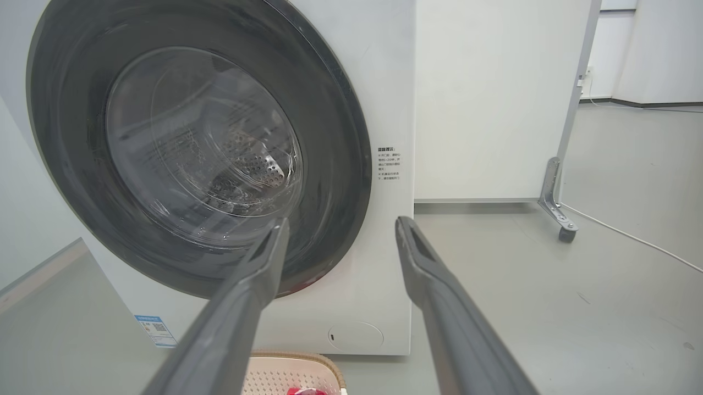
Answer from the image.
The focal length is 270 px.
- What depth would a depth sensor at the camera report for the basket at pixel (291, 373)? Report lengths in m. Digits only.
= 0.486
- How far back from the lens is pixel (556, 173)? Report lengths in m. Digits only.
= 0.995
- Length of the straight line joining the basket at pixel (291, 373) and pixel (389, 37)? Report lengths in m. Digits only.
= 0.572
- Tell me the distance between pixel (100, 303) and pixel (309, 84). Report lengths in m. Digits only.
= 1.071
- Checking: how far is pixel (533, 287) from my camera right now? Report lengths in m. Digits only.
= 0.757
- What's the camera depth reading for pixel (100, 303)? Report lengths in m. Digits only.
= 0.856
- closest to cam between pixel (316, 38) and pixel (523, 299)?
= pixel (316, 38)
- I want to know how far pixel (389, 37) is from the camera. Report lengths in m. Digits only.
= 0.338
